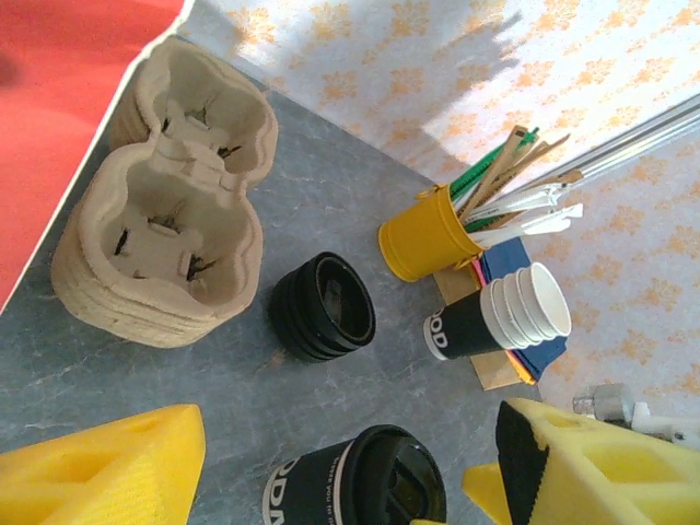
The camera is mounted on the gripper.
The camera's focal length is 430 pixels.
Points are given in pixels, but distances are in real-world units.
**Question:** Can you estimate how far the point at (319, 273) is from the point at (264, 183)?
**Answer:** 0.142 m

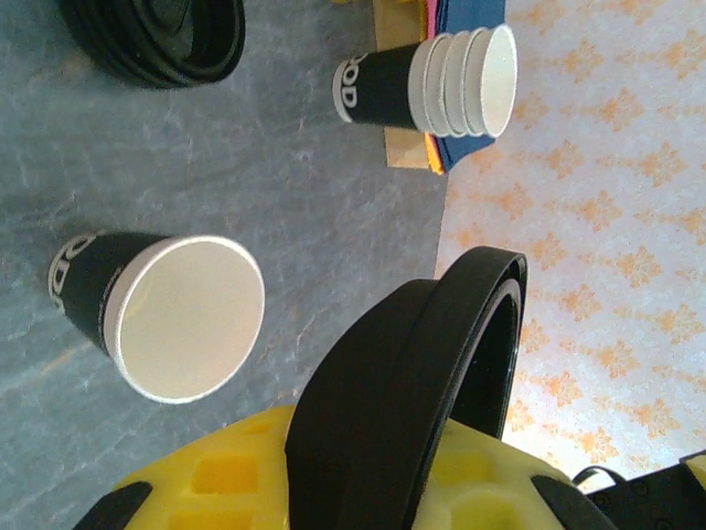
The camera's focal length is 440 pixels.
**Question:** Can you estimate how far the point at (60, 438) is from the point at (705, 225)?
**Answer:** 0.740 m

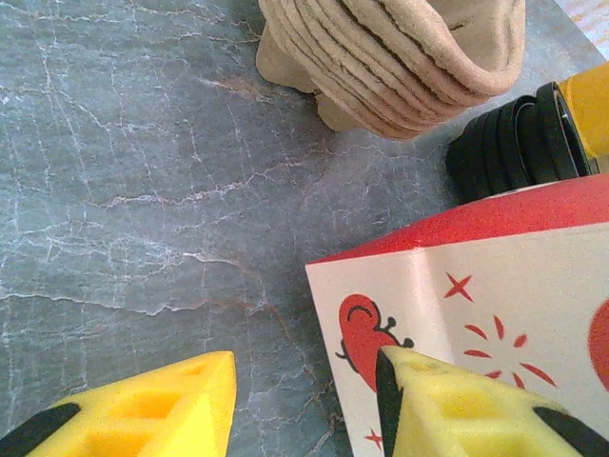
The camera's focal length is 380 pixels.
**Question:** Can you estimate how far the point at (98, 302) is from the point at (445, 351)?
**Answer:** 0.117 m

